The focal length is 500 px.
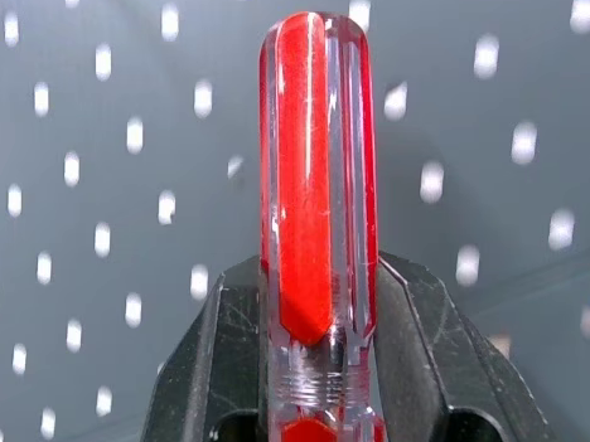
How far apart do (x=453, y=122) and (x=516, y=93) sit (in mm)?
17

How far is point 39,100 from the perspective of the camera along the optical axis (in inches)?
6.49

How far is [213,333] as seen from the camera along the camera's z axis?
73 millimetres

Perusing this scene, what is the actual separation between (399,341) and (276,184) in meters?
0.037

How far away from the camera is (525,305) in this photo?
134mm

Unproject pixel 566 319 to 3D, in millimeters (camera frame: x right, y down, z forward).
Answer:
(71, 26, 132)

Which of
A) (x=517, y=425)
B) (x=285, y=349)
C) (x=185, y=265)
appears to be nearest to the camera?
(x=517, y=425)

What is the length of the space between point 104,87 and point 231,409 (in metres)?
0.131

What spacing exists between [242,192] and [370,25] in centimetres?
5.9

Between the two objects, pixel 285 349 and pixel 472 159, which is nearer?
pixel 285 349

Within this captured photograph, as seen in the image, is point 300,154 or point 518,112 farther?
point 518,112

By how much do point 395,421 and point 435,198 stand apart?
0.247ft

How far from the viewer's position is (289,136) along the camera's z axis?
94 millimetres

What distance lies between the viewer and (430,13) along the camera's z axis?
13.7 centimetres

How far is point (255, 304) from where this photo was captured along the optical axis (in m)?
0.080

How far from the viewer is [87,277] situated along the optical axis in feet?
0.528

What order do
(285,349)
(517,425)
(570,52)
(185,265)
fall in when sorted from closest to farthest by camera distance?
(517,425)
(285,349)
(570,52)
(185,265)

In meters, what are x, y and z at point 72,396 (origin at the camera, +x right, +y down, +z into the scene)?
(-0.076, 0.060, 0.164)

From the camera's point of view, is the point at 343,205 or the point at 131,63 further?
the point at 131,63

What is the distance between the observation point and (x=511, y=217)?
134 mm

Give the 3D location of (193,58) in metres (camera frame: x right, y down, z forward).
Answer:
(-0.031, -0.050, 0.153)

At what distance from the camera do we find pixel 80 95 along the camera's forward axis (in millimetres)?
161

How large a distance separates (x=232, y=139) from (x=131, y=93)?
0.037 meters
